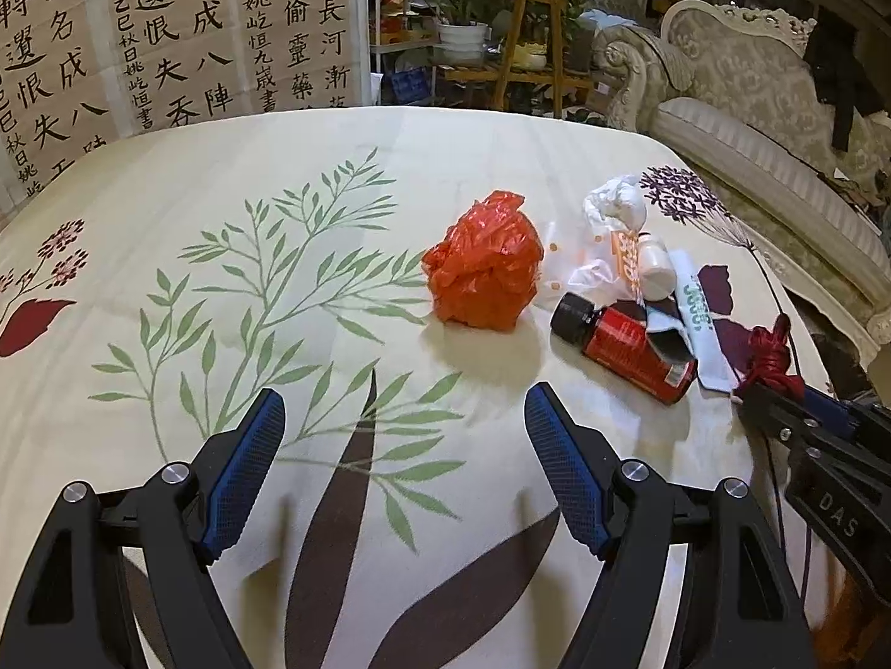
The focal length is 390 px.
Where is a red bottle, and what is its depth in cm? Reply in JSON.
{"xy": [607, 336], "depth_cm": 14.9}
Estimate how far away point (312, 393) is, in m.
0.151
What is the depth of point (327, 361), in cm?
16.2
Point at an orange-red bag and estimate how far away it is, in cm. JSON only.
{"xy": [481, 273], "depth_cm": 15.2}
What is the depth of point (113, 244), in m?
0.225
